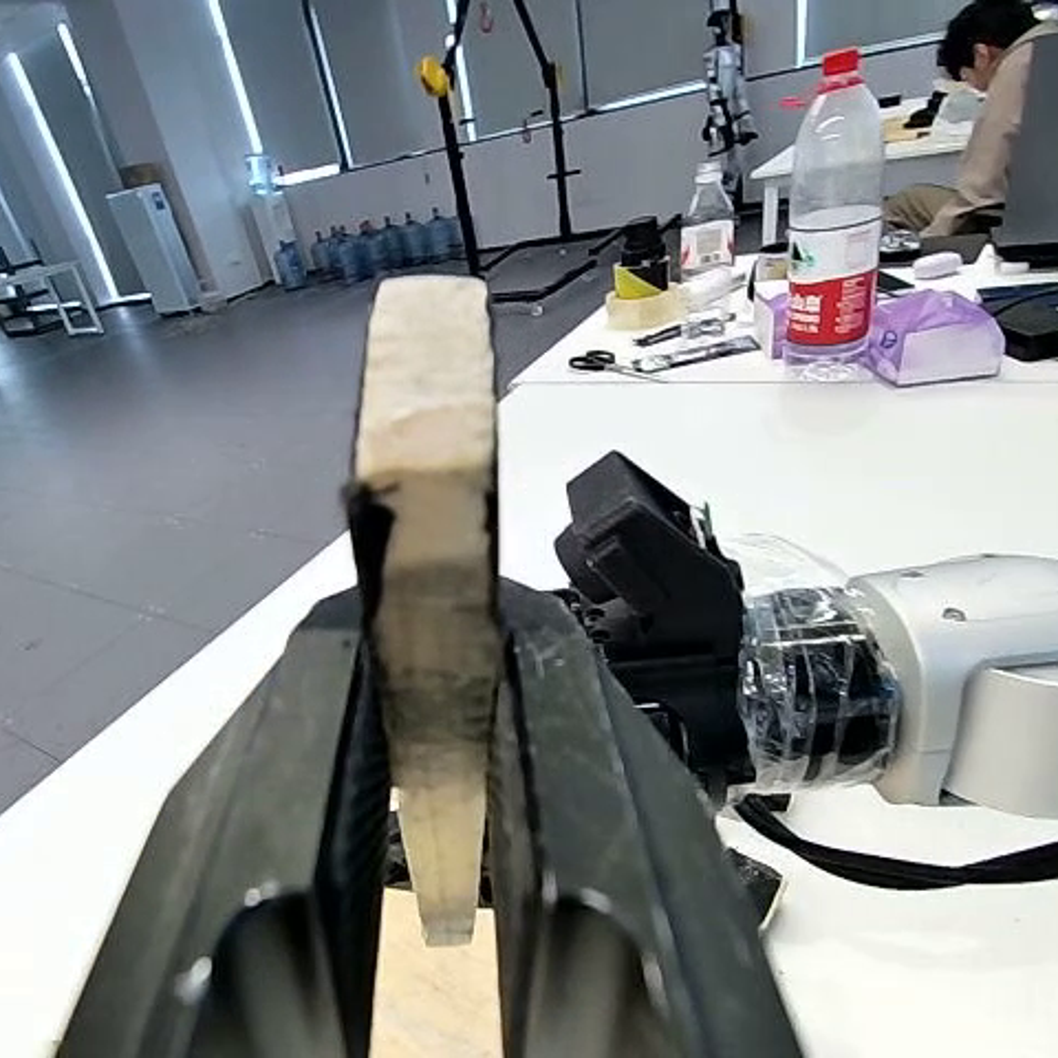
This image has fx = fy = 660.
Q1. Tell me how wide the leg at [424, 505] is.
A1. Around 1.2 cm

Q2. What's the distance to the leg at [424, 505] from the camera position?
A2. Around 6.3 cm

